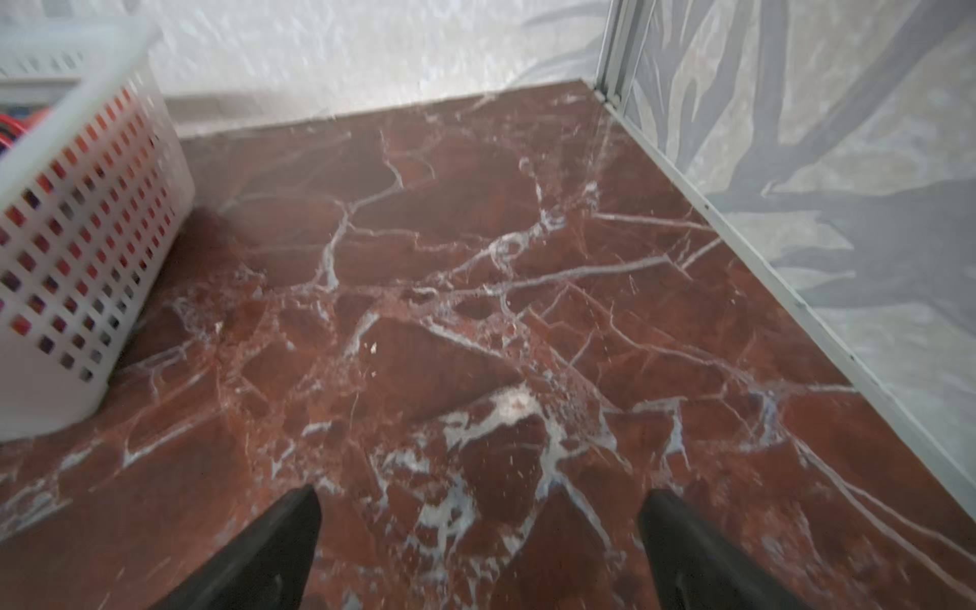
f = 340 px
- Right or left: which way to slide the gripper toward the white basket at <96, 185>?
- Left, that's it.
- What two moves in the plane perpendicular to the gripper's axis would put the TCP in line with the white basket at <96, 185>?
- It's 199 mm to the left and 61 mm up in the gripper's frame.
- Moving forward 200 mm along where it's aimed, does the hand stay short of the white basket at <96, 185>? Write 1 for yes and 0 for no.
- 0
